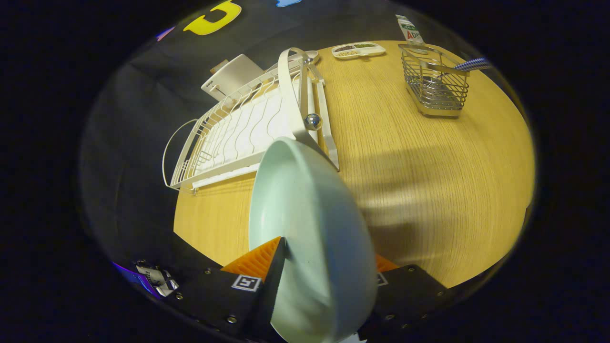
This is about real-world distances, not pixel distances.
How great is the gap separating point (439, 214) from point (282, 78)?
201mm

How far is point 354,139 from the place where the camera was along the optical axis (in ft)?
0.630

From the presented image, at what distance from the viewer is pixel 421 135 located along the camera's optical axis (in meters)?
0.150

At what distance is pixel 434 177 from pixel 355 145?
0.108 metres

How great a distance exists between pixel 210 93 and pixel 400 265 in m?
0.590

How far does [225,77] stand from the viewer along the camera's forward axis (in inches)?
11.62

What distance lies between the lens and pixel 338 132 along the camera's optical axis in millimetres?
208

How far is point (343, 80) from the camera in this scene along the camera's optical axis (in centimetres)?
25.3

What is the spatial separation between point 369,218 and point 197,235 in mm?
370

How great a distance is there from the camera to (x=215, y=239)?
240mm

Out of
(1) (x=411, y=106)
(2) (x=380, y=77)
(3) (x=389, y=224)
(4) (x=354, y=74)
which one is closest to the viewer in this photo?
(3) (x=389, y=224)

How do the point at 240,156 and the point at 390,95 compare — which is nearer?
the point at 390,95

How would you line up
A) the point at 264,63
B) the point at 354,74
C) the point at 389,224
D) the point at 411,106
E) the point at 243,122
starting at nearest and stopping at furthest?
the point at 389,224 < the point at 411,106 < the point at 354,74 < the point at 243,122 < the point at 264,63

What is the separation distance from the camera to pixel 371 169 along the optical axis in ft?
0.546

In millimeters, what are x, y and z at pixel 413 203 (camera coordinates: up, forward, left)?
(-30, 131, -106)

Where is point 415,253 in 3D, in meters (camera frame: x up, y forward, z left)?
(-0.086, 0.110, -0.104)

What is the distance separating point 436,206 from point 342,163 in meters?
0.124

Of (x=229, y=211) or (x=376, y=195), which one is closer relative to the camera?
(x=376, y=195)

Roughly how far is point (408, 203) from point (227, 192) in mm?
293

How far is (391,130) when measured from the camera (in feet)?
0.566

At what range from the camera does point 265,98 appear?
348 mm

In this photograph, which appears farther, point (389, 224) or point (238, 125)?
point (238, 125)

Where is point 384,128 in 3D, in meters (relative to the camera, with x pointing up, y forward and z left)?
(0.074, 0.177, -0.098)
